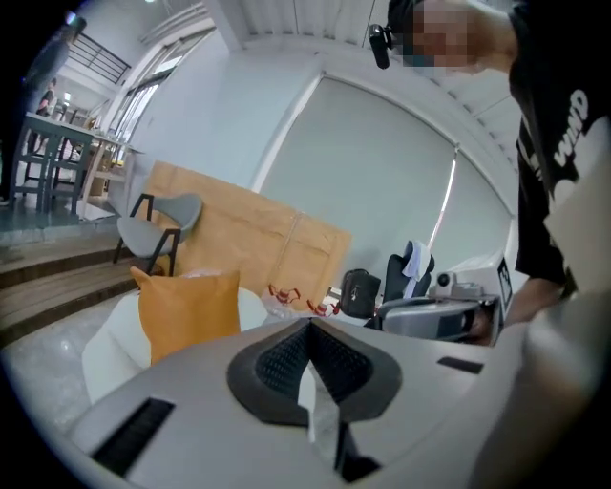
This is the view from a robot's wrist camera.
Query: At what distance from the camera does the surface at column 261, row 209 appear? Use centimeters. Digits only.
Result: 99.1
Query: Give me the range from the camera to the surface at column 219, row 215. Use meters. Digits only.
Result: 0.992
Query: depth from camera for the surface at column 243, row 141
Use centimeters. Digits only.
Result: 96.9
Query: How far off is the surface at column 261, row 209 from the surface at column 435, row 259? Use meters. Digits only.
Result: 1.771
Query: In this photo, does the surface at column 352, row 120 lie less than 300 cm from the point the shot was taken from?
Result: yes
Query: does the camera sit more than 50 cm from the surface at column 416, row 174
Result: yes
